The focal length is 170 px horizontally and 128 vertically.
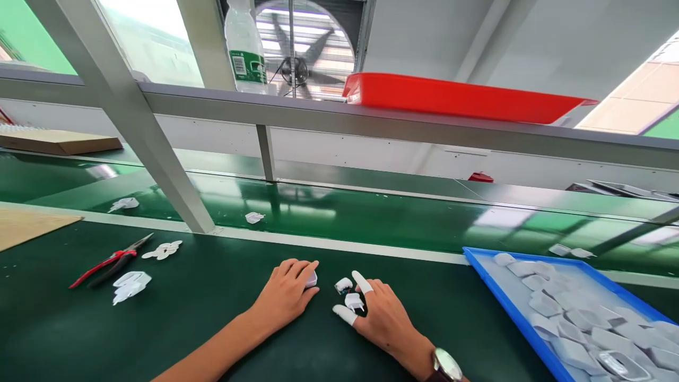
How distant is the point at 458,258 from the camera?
484mm

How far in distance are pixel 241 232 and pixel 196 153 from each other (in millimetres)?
1256

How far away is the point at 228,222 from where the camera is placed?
54.8 cm

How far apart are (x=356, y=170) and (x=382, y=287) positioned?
1.768 meters

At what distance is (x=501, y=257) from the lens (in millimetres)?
477

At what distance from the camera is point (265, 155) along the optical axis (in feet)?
2.502

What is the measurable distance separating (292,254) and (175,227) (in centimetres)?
38.5

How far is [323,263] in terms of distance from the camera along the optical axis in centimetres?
41.6

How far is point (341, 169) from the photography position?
1952mm

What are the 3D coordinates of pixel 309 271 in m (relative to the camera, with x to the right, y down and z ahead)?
(-0.064, 0.222, 0.352)

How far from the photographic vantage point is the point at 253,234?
19.67 inches

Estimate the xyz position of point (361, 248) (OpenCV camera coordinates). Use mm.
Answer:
(57, 202, 445)

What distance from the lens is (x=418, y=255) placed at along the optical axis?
1.472 ft

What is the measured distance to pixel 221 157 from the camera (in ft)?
4.706

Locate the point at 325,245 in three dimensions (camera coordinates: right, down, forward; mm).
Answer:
(-41, 200, 473)

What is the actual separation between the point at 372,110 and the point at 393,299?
1.461 ft
